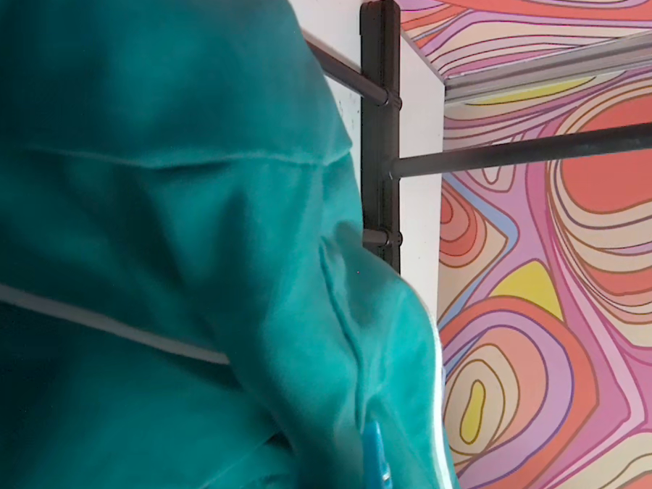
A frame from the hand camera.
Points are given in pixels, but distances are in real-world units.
<question>Could you work out the distance between the spot at pixel column 414, row 143 and the spot at pixel column 523, row 8? Use a full sentence.</question>
<answer>The actual distance between the spot at pixel column 414, row 143 and the spot at pixel column 523, row 8 is close to 22.7 centimeters.</answer>
<question>Estimate the real-world distance between the spot at pixel column 465, row 259 and the spot at pixel column 527, row 194. Use a full sentence.</question>
<answer>The segment joining the spot at pixel column 465, row 259 and the spot at pixel column 527, row 194 has a length of 14.1 centimeters.</answer>
<question>At what distance from the camera does the spot at pixel column 414, row 143 appear? Use a full sentence.</question>
<answer>In this image, the depth of the spot at pixel column 414, row 143 is roughly 73.2 centimeters.</answer>
